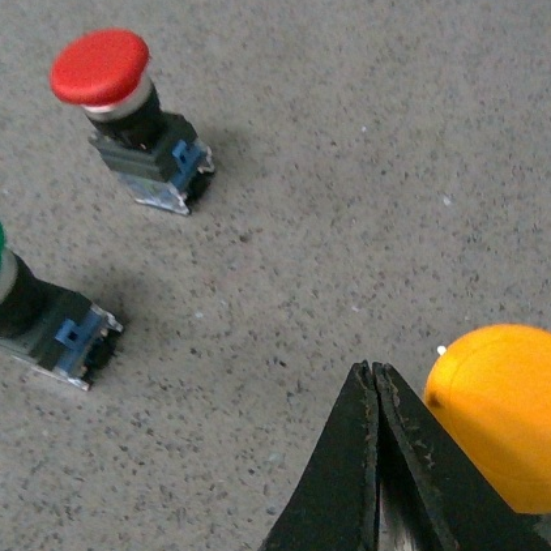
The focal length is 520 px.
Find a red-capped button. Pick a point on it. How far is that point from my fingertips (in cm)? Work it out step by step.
Where the fingertips would meet: at (352, 378), depth ≈ 10.0 cm
Red-capped button: at (99, 67), depth ≈ 18.8 cm
Forward = object depth - fingertip depth = 18.8 - 10.0 = 8.8 cm
Right of the fingertips ≈ -8.5 cm
Down from the fingertips ≈ -9.3 cm
Total distance = sqrt(forward^2 + right^2 + down^2) = sqrt(8.8^2 + (-8.5)^2 + (-9.3)^2) = 15.4 cm
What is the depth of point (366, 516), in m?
0.064
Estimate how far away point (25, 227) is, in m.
0.257
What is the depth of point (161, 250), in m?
0.237
